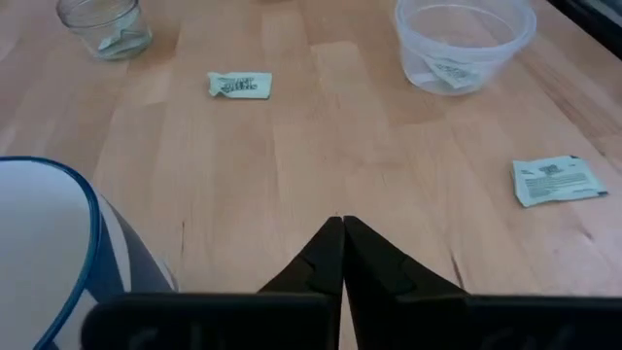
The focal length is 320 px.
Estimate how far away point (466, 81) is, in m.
0.250
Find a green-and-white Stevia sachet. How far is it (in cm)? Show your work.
Pixel: (551, 179)
Endpoints: (514, 184), (592, 173)
Size in the image = sqrt((592 - 514)**2 + (184 - 173)**2) = 79 px
True size ~ 5.6 cm
Distance = focal length * true size / size in the image = 320 * 5.6 / 79 = 22.7 cm
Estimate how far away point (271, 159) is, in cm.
23.8
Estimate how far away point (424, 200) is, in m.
0.210
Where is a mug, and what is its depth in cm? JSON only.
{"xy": [46, 214], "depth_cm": 11.2}
